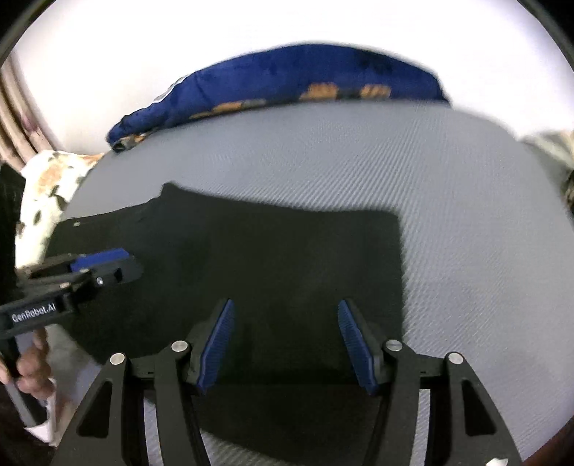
Q1. How far off is the surface at (427, 204) from whoever took this picture in cm? Answer in JSON.
A1. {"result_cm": 19.8}

Q2. Which is at a greater distance from the camera, the surface at (441, 273) or the surface at (137, 285)? Answer in JSON.
A2. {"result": "surface at (137, 285)"}

Q3. Figure out whether the surface at (373, 389) or the surface at (436, 122) is nearer the camera. Answer in JSON.
A3. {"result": "surface at (373, 389)"}

